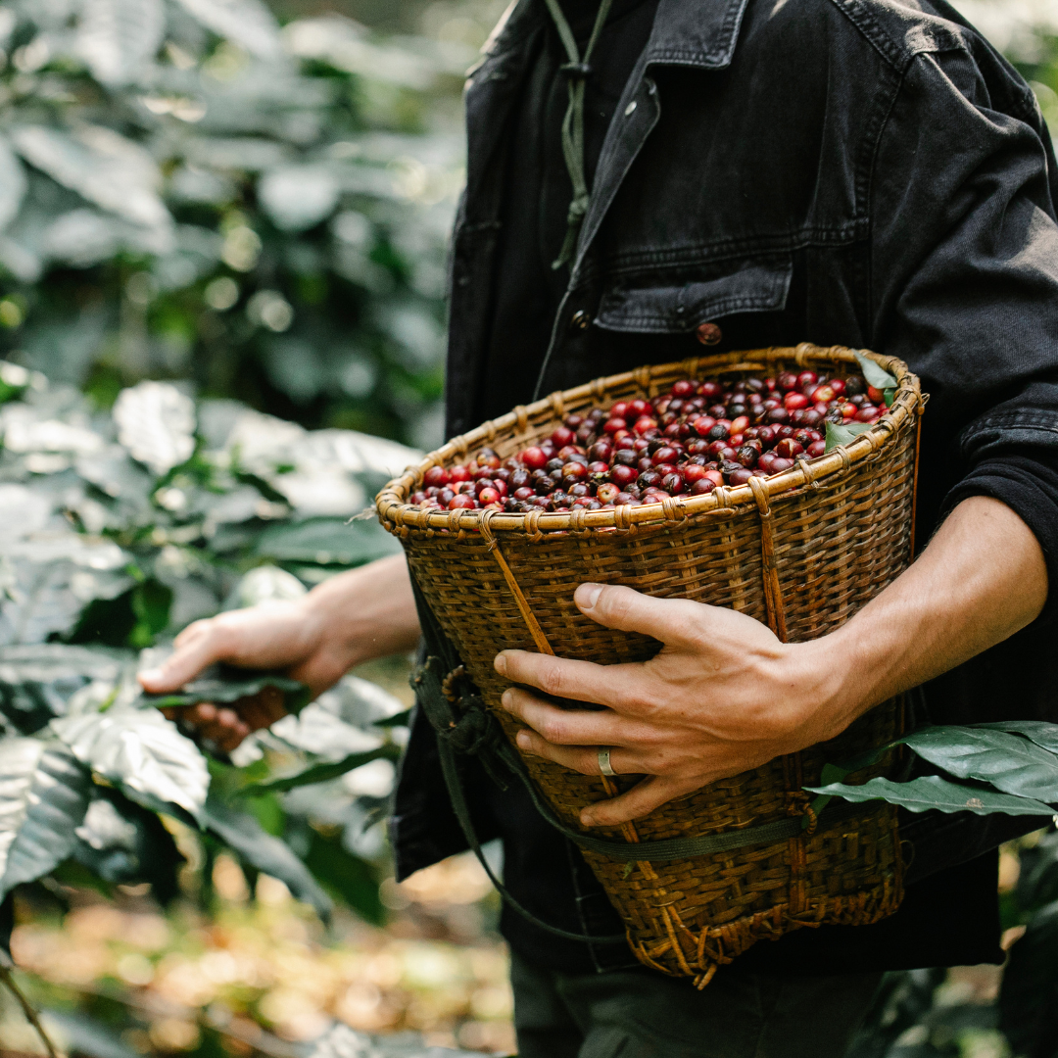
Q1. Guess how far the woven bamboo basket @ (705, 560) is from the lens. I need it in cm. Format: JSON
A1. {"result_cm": 80.3}

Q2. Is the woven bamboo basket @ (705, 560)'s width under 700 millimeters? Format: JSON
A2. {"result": true}

